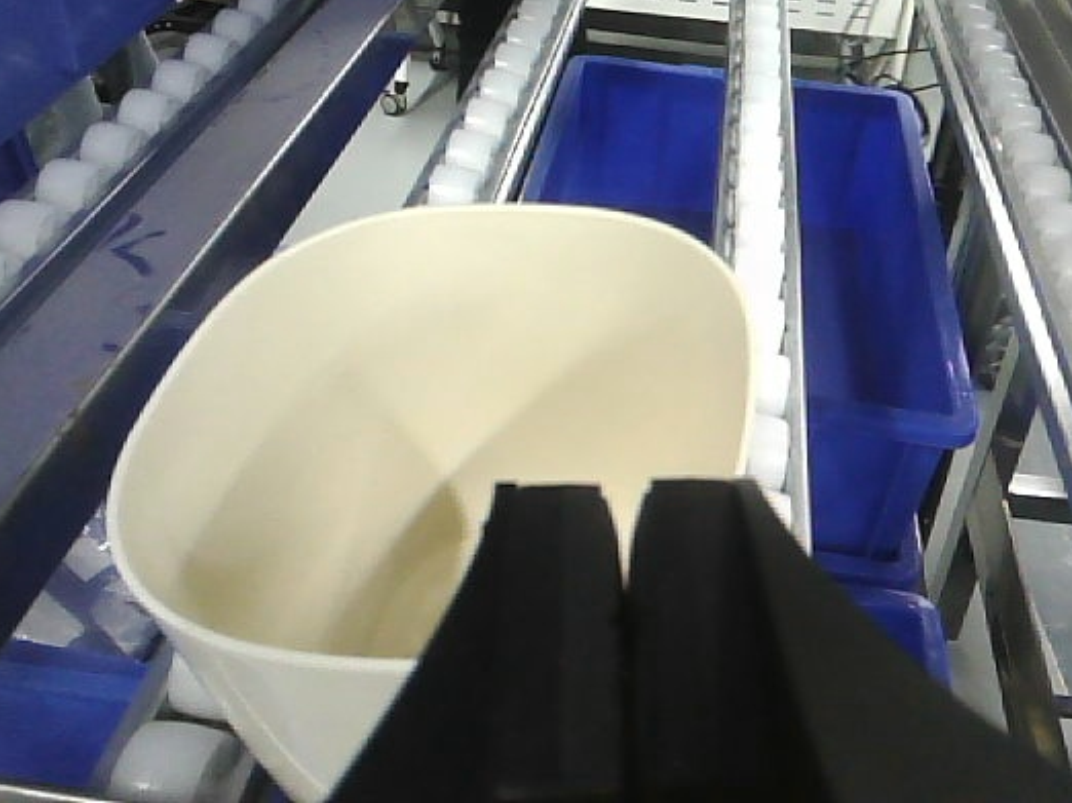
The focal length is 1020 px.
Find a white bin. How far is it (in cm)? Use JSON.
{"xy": [442, 413], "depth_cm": 29.5}
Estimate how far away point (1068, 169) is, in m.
0.568
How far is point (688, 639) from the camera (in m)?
0.089
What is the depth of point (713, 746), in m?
0.078
